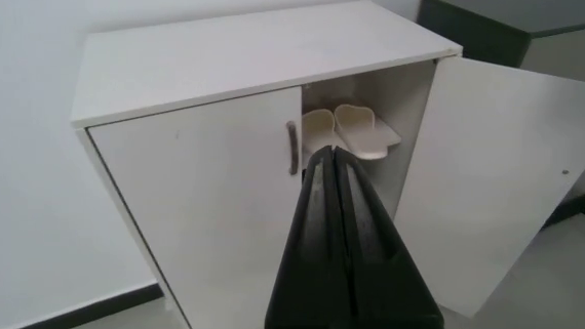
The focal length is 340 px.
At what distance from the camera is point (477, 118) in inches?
21.84

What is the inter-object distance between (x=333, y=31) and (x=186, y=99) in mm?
287

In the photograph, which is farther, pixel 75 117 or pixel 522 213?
pixel 522 213

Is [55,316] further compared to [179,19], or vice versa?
[55,316]

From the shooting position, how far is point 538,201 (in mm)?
581

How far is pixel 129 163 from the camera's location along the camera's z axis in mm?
417

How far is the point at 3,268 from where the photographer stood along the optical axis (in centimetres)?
82.8

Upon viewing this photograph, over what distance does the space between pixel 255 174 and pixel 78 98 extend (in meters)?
0.238

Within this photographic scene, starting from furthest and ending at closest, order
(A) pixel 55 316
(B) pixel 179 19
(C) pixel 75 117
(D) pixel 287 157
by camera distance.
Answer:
(A) pixel 55 316 > (B) pixel 179 19 > (D) pixel 287 157 > (C) pixel 75 117

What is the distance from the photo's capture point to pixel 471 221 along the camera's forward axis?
0.681 m

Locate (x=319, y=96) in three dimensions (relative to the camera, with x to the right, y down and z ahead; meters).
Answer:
(0.069, -0.169, 0.846)

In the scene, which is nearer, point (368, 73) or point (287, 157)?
point (287, 157)

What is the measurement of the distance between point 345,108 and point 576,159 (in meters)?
0.410

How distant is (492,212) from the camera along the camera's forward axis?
0.642 metres

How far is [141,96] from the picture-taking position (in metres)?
0.394

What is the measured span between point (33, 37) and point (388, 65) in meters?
0.574

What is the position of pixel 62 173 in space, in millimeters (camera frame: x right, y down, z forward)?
(-486, 20, 731)

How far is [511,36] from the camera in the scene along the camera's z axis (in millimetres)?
597

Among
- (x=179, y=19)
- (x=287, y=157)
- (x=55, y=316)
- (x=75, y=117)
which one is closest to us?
(x=75, y=117)

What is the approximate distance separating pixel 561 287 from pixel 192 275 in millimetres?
1260

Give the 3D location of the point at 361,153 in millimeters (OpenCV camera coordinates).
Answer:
(134, -21, 646)

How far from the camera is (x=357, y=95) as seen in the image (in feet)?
2.849
